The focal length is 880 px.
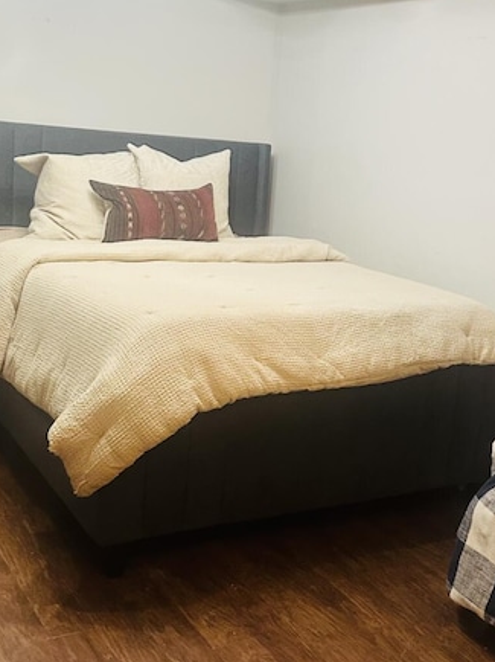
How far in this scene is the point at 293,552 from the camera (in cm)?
267

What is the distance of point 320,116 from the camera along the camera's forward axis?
4.36 metres

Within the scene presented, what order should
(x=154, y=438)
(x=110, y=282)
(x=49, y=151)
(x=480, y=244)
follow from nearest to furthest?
(x=154, y=438), (x=110, y=282), (x=480, y=244), (x=49, y=151)

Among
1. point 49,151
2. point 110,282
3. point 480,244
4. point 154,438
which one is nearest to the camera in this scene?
point 154,438

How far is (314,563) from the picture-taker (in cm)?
261

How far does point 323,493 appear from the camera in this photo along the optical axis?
2.70 m

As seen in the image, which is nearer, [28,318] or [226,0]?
[28,318]

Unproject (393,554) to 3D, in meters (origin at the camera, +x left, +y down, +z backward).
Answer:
(-0.45, 0.68, -2.70)

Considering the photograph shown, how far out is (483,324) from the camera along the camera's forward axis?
9.53ft

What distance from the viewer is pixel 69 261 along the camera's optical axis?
311 cm

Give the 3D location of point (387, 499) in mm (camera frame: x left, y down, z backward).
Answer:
(-495, 593, -3106)

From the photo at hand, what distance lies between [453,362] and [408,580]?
0.70m

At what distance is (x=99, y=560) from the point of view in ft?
8.23

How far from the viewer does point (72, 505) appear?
8.22ft

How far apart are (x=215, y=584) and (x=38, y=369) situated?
81cm

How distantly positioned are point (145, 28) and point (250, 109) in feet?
2.28

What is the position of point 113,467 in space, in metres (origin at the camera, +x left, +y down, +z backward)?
(0.34, 0.34, -2.26)

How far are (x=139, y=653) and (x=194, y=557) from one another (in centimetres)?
50

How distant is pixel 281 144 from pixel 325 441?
2.43 metres

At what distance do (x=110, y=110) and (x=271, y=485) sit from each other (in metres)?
2.43

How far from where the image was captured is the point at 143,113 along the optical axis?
14.5ft

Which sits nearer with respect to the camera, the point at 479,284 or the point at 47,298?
the point at 47,298

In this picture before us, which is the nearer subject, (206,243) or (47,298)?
(47,298)
